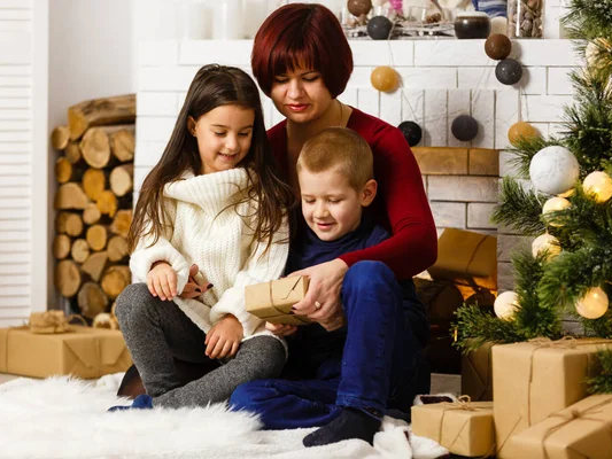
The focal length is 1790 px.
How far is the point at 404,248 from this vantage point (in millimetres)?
3829

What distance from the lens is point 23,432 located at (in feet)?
11.6

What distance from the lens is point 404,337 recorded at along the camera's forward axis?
147 inches

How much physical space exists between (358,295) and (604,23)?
731 millimetres

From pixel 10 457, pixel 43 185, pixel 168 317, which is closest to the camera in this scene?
pixel 10 457

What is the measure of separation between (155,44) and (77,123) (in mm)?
683

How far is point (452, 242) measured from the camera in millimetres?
5126

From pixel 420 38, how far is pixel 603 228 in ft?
6.12

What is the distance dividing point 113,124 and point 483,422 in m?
3.10

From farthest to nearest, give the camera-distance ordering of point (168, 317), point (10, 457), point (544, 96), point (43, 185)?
point (43, 185) > point (544, 96) > point (168, 317) > point (10, 457)

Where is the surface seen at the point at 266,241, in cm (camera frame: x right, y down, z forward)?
(-9, 3, 401)

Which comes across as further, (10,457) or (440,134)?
(440,134)

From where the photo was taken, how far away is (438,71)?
5.15 m

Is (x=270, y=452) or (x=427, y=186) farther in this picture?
(x=427, y=186)

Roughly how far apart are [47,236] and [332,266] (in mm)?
2667

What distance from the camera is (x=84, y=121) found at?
6126 millimetres

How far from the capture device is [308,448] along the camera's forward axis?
3.35 metres

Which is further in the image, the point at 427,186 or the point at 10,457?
the point at 427,186

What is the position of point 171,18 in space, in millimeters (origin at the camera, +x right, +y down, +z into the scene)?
(-486, -762, 6475)

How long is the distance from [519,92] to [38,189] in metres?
1.79

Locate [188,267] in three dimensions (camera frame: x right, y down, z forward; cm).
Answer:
(-26, 9, 396)

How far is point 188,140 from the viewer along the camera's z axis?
13.8ft

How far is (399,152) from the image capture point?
4.19 m
